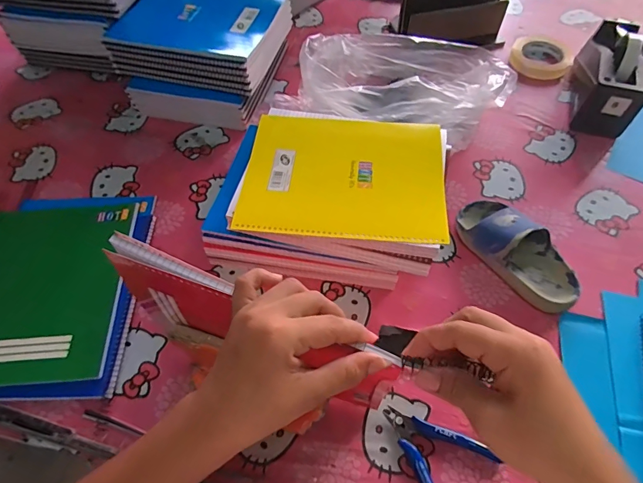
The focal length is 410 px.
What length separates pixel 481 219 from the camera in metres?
0.561

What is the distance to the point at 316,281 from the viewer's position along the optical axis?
0.530 m

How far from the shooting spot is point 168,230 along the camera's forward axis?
1.918ft

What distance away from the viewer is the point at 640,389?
0.455 meters

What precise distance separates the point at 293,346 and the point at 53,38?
83.1 centimetres

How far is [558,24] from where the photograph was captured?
86.7 centimetres

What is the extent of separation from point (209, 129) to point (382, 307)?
1.402 feet

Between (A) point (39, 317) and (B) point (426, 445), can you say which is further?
(A) point (39, 317)

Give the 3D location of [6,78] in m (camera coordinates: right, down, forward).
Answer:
(-0.611, -0.315, 0.787)

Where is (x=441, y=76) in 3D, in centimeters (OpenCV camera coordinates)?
(21.9, -30.1, 74.1)

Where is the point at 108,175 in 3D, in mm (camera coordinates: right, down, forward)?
(-338, -105, 647)

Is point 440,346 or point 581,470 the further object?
point 440,346

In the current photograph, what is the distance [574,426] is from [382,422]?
0.262 meters

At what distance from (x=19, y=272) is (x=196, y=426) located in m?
0.422

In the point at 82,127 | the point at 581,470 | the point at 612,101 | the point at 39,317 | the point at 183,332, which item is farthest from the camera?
the point at 82,127

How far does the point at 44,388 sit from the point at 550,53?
98.0 cm

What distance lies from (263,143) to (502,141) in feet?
1.307

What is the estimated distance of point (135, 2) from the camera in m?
0.730

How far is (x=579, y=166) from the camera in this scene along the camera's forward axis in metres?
0.645

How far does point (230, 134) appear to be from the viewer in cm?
69.9

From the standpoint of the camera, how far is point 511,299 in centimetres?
52.2

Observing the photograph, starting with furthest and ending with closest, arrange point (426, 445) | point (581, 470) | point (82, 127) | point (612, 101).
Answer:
point (82, 127) → point (612, 101) → point (426, 445) → point (581, 470)

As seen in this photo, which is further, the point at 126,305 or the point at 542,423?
the point at 126,305
